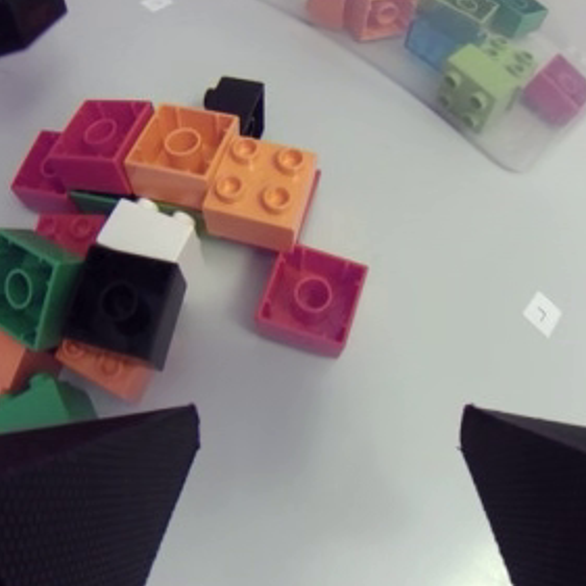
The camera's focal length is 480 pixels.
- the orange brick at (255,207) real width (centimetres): 3.1
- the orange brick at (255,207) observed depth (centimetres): 14.8
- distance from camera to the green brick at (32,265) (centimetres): 13.6
